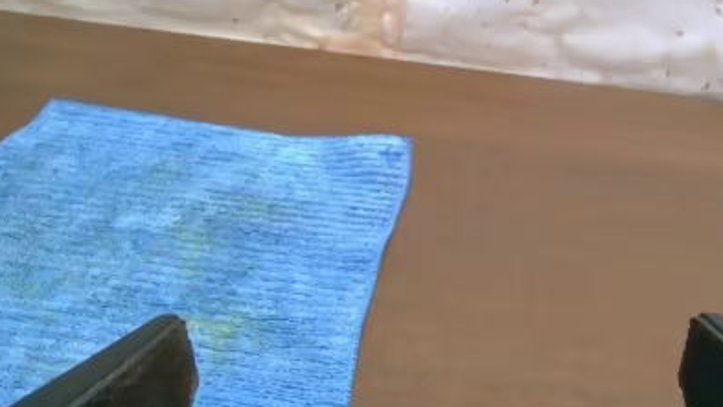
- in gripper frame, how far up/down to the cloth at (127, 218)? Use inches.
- Move 5.5 in down.
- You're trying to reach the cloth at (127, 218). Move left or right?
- Left for the cloth at (127, 218).
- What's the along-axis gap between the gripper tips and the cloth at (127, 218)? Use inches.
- Roughly 8.7 in ahead of the tips.
